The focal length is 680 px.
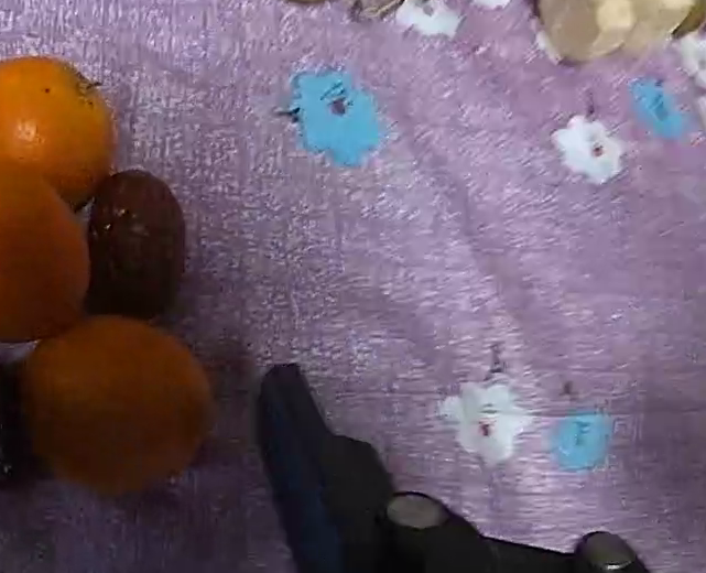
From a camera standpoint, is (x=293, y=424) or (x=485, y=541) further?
(x=293, y=424)

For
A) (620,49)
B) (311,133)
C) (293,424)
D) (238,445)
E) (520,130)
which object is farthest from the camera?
(620,49)

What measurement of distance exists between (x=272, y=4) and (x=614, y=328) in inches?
5.30

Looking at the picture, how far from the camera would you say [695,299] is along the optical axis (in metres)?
0.199

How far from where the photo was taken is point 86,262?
0.115 meters

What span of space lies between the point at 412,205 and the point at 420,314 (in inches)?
1.12

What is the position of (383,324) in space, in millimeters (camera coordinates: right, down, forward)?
(8, 9, 164)

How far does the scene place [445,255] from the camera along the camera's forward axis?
174 mm

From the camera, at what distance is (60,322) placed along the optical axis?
0.113 meters

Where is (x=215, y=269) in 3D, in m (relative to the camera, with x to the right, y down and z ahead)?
(-0.032, -0.004, 0.154)

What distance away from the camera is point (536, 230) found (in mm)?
186

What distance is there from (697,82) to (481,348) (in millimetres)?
152

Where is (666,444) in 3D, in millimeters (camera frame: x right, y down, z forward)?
(95, 46, 181)

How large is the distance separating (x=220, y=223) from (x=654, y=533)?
0.490 ft

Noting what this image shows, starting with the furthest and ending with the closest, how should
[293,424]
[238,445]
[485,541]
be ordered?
[238,445] > [293,424] > [485,541]

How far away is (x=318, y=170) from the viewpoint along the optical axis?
17.1 centimetres

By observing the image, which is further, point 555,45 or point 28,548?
point 555,45

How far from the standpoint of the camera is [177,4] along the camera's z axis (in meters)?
0.174

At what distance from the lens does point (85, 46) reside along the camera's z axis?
0.161 meters

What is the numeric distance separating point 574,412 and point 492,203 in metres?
0.060

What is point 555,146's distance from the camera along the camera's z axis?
19.8cm

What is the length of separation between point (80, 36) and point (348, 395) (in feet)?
0.380

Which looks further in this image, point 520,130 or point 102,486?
point 520,130
